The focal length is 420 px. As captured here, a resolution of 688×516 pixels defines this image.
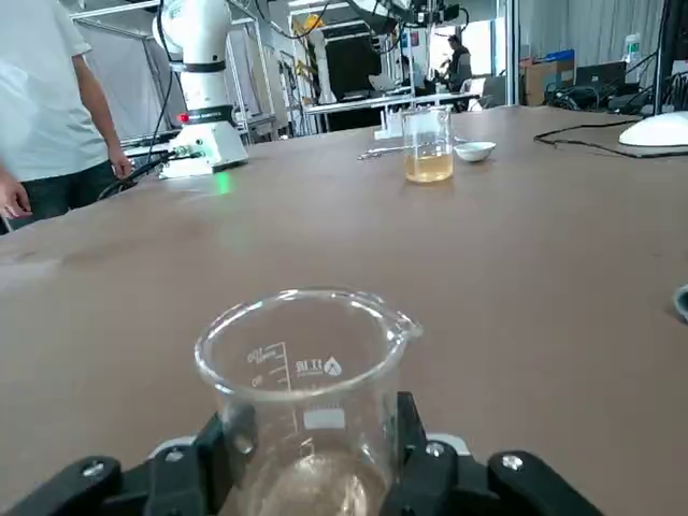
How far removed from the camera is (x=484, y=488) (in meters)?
0.097

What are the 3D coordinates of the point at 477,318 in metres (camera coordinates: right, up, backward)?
(0.079, -0.035, -0.249)

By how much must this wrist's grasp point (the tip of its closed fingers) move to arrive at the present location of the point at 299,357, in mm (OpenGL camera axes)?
(-8, 20, 7)

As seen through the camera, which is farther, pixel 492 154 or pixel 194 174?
pixel 194 174

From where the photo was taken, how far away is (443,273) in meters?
0.313

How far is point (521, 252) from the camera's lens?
13.03 inches

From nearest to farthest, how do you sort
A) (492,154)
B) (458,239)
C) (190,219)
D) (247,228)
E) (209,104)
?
1. (458,239)
2. (247,228)
3. (190,219)
4. (492,154)
5. (209,104)

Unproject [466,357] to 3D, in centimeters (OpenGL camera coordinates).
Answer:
(6.3, -5.1, -21.6)

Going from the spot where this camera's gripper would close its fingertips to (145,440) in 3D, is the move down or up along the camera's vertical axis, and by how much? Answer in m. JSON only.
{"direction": "down", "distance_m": 0.029}

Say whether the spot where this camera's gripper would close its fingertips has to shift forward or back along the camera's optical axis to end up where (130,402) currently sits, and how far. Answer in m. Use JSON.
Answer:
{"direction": "forward", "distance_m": 0.063}

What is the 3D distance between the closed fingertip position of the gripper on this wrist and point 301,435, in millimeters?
46

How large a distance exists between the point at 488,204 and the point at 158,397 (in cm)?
37.9

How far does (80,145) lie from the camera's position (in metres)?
1.361

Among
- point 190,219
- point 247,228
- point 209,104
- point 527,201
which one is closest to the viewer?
point 527,201

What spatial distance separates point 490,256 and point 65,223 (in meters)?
0.695

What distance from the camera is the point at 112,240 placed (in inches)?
21.42

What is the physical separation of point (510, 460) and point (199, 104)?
1079 millimetres

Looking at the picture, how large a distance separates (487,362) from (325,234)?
0.265m

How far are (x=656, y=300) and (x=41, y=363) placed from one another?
1.254 feet

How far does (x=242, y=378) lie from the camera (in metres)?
0.134

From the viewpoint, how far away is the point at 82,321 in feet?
1.050

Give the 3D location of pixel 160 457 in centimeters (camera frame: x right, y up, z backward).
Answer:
(-4.6, -5.0, -10.4)

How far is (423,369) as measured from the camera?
0.695ft

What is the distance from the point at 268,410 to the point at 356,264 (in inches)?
9.85

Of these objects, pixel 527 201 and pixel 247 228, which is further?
pixel 247 228

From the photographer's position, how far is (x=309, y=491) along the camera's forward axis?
115 millimetres
